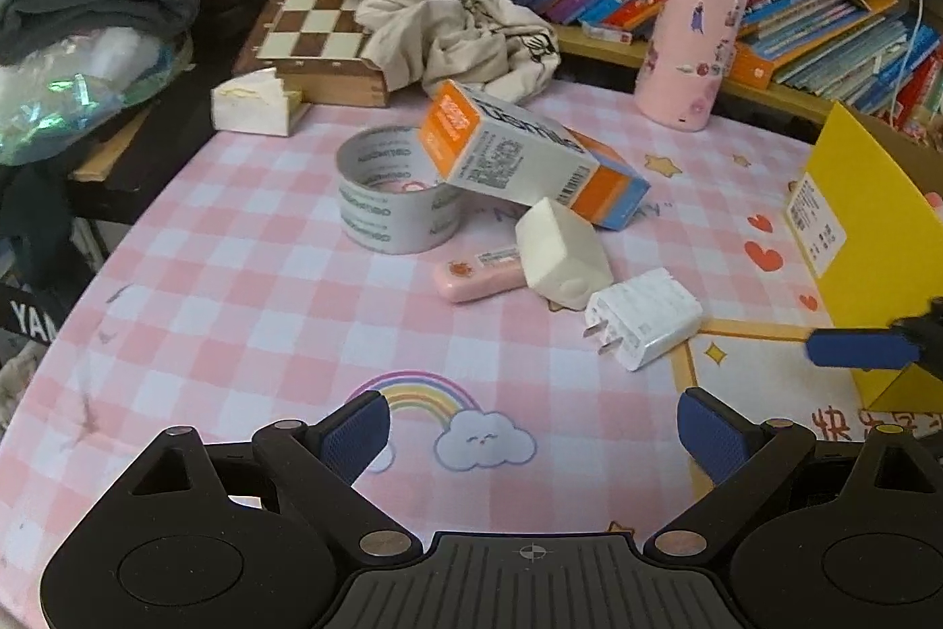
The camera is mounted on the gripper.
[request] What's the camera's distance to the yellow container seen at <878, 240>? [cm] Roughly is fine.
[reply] 28 cm
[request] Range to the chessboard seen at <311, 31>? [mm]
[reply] 381 mm
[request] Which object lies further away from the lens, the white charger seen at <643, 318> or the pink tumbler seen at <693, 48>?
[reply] the pink tumbler
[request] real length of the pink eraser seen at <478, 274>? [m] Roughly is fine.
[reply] 0.05 m
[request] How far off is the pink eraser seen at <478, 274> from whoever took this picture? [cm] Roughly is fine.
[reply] 26 cm
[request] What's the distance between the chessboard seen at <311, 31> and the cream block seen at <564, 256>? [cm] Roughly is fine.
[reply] 32 cm
